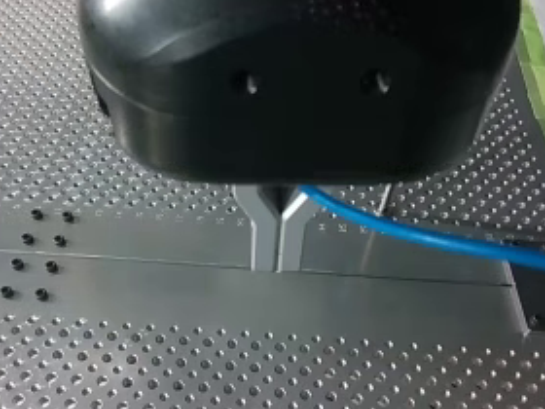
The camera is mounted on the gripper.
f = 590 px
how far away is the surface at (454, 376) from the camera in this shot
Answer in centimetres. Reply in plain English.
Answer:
Depth: 48.0 cm.
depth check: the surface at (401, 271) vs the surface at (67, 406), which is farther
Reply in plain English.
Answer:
The farther one is the surface at (401, 271).
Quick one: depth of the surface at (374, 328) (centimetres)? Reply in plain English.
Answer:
Looks like 50.5 cm.
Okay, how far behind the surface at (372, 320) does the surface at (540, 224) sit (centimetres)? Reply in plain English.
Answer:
I'd say 8.9 cm.
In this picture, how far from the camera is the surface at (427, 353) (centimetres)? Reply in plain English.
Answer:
Close to 49.3 cm.
